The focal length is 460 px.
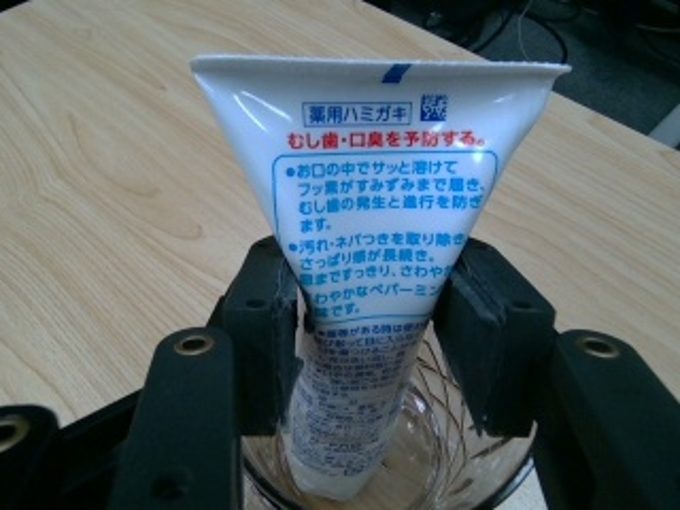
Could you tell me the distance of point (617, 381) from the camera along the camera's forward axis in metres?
0.07

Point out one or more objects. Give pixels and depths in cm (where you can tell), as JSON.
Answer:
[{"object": "clear glass cup", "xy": [413, 455]}, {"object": "white toothpaste tube", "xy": [375, 245], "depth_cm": 8.8}]

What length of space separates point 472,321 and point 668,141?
137.7 centimetres

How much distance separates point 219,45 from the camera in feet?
1.10

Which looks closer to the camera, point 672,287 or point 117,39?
point 672,287

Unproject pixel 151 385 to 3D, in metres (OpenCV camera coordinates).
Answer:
(-0.026, 0.018, 0.062)

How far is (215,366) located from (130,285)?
179 millimetres

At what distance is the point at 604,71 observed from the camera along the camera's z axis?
4.435 ft

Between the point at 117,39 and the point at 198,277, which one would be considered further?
the point at 117,39

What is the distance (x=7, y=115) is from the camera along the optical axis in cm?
29.1

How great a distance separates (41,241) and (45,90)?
13.2cm

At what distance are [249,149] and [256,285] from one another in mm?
24

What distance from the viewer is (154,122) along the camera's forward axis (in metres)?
0.29

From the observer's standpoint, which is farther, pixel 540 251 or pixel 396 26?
pixel 396 26

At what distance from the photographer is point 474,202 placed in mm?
87

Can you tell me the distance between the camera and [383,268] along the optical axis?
9.0 cm

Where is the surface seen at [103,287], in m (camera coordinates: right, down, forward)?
(-0.117, 0.016, 0.224)

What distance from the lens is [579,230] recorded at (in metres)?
0.25
